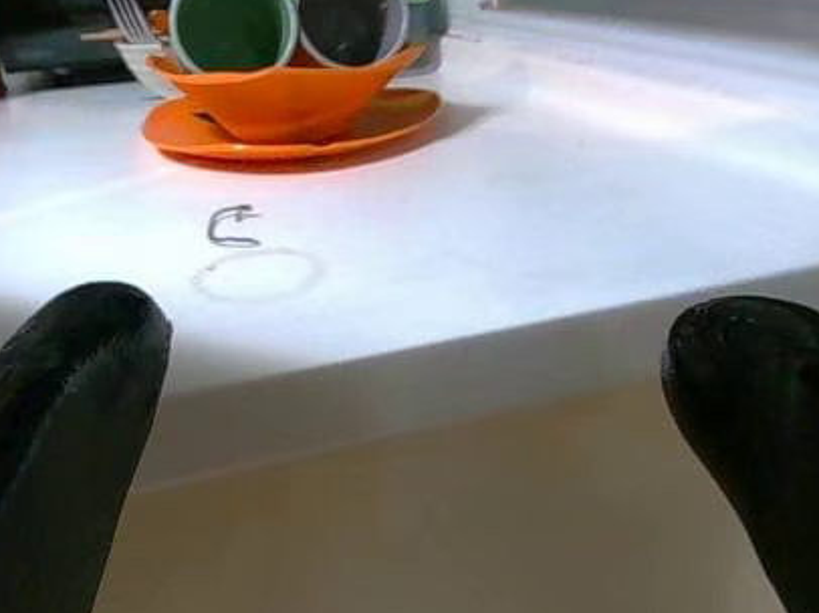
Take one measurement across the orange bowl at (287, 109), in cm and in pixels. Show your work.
True size ≈ 4.7 cm
Endpoints: (286, 67), (289, 142)
Apparent size = √((289 − 286)² + (142 − 67)²) = 75 px
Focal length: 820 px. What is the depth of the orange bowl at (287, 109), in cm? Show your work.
Distance from the camera = focal length × true size / apparent size = 820 × 4.7 / 75 = 51.4 cm
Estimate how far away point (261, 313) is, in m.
0.311
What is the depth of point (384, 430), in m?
0.281
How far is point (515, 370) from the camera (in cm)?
29.1
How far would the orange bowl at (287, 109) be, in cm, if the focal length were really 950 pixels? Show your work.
Distance from the camera = focal length × true size / apparent size = 950 × 4.7 / 75 = 59.5 cm
